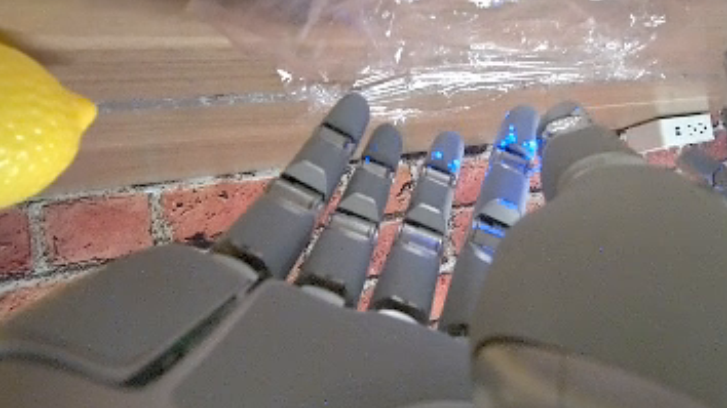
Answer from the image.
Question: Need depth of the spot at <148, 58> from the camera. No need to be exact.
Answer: 9 in

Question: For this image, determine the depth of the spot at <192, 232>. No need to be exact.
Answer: 20 in

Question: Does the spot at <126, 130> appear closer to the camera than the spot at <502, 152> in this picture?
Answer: no

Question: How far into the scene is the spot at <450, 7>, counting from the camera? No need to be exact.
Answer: 8 in

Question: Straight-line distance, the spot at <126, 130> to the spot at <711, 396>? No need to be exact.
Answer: 13 in

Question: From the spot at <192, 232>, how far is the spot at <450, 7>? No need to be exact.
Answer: 16 in

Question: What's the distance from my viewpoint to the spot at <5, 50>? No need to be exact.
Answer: 7 in

